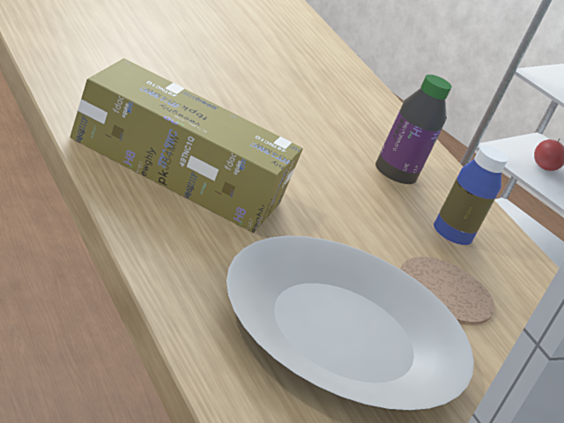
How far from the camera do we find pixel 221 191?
99.3 centimetres

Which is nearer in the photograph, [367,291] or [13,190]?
[367,291]

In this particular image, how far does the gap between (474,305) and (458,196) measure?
130 mm

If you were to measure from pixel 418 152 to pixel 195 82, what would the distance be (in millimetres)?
258

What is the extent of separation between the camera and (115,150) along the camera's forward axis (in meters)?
1.013

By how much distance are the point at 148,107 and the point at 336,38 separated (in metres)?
0.562

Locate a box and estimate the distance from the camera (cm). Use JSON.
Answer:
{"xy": [185, 143], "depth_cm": 98.6}

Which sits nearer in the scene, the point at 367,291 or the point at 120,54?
the point at 367,291

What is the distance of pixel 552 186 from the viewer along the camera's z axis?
7.507 feet

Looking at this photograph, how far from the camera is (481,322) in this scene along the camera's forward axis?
1.005 m

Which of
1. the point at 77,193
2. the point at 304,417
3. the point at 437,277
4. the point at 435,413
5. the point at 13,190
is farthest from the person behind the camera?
the point at 13,190

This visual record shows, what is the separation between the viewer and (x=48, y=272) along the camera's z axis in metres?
2.379

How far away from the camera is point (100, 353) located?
2.220 meters

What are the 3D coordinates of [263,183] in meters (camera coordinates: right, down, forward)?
(-0.017, -0.025, 0.976)

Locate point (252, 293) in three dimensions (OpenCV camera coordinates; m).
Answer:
(-0.024, 0.066, 0.897)

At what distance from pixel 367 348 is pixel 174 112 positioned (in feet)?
0.914

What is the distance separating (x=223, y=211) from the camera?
1001mm

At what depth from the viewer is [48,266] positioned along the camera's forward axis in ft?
7.865
